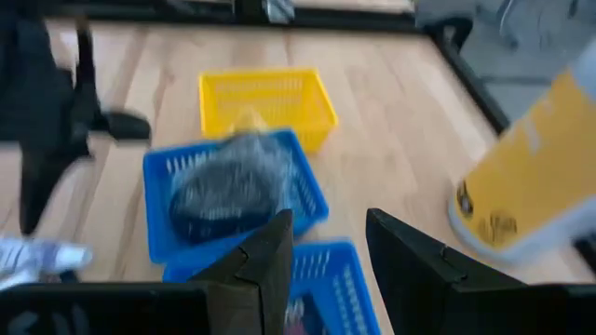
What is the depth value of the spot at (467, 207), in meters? roughly 0.318 m
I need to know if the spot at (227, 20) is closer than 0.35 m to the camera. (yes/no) no
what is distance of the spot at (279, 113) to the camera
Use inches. roughly 16.5 in
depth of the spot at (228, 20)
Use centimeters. roughly 54.4 cm
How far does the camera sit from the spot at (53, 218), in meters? roughly 0.297 m
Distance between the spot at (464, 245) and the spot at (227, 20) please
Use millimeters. roughly 518 mm
